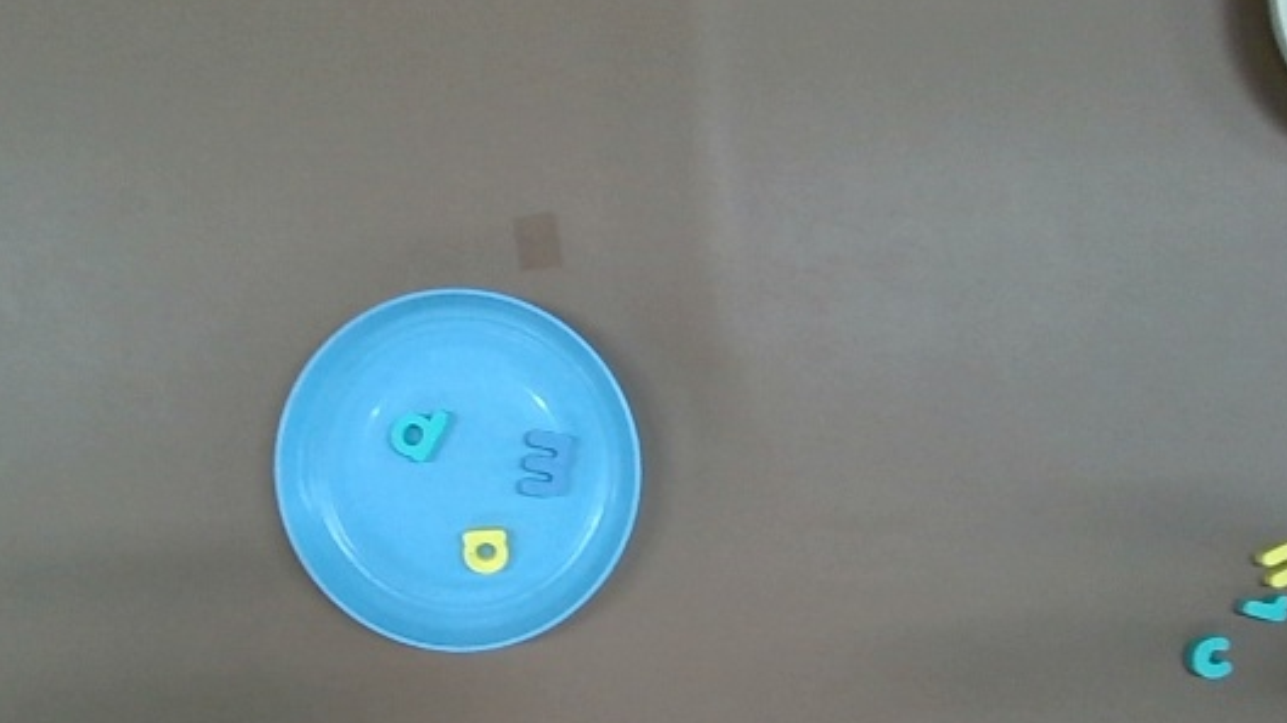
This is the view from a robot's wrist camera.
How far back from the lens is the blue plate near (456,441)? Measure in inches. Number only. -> 20.9
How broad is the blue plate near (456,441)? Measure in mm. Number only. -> 198
